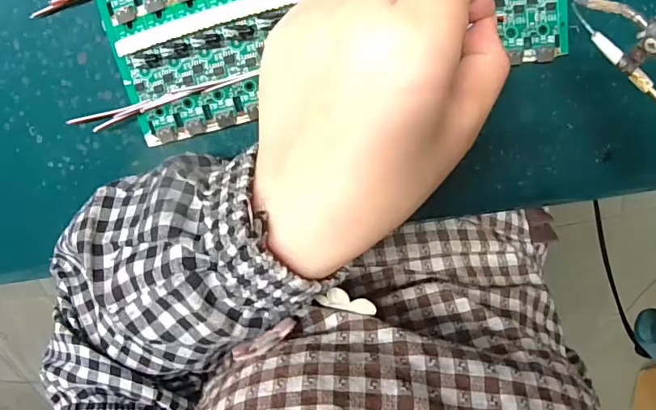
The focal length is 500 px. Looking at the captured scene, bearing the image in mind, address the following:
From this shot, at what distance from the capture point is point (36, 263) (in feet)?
1.007

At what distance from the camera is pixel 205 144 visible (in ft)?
0.801

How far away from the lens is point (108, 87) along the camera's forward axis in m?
0.229

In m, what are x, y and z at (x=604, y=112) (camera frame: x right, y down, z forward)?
(0.144, -0.049, 0.228)

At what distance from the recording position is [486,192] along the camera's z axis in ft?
0.847

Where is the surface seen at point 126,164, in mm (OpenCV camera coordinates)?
(-108, -21, 250)

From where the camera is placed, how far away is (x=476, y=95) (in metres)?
0.177

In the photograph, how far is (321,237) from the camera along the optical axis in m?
0.176

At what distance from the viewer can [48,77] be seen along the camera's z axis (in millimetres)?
225

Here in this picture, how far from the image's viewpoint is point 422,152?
0.163 metres

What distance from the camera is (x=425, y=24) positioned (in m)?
0.141
